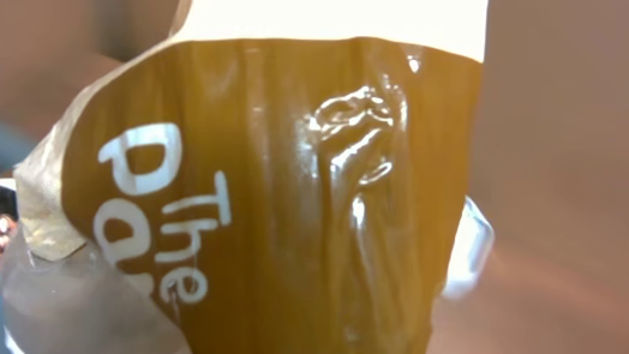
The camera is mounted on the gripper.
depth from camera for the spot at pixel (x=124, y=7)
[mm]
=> Approx. 667 millimeters
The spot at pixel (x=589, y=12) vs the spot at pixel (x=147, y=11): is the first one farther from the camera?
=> No
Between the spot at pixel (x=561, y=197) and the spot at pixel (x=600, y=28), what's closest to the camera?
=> The spot at pixel (x=600, y=28)
